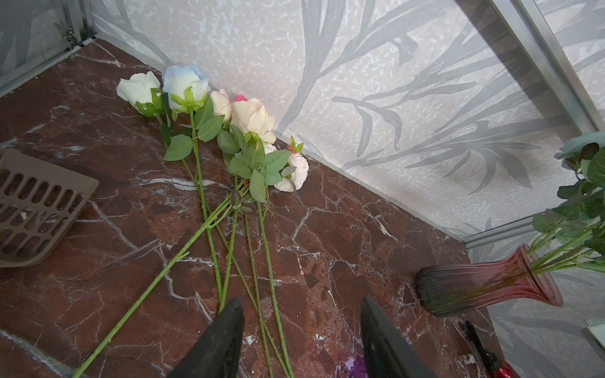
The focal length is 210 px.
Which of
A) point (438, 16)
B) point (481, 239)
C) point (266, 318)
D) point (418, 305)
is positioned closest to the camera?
point (266, 318)

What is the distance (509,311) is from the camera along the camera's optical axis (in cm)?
66.4

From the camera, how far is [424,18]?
0.337 metres

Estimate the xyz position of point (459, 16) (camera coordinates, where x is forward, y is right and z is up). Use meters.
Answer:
(0.331, 0.247, 0.252)

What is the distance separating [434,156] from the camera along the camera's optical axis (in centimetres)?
54.5

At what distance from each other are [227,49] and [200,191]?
258mm

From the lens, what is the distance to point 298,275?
361mm

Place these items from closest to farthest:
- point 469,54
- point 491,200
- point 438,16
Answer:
point 438,16, point 469,54, point 491,200

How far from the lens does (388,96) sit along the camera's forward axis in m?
0.438

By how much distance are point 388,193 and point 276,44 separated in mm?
477

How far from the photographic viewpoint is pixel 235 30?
373mm

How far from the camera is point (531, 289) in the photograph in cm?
35.9

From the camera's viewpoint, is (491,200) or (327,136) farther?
(491,200)

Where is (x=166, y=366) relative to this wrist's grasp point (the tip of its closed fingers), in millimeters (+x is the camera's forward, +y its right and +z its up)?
(135, -146, -129)

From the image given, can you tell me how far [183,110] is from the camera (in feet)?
1.176

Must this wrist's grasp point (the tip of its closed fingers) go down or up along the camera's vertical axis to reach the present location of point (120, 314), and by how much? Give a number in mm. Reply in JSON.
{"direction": "down", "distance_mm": 77}

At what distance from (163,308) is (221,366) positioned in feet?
0.758

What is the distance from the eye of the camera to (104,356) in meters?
0.209

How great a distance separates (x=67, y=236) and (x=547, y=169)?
94.3 centimetres

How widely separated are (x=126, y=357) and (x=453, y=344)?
626 millimetres

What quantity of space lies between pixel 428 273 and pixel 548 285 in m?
0.191

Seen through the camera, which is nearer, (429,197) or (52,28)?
(52,28)

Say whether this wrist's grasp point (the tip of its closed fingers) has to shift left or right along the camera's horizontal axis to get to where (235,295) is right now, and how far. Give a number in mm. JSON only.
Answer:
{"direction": "left", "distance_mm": 92}

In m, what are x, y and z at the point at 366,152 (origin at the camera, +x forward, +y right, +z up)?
(0.554, 0.170, 0.087)

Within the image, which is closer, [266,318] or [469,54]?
[266,318]

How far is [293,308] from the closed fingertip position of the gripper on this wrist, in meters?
0.269

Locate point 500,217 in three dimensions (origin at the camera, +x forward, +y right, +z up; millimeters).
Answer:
(706, 663, -92)
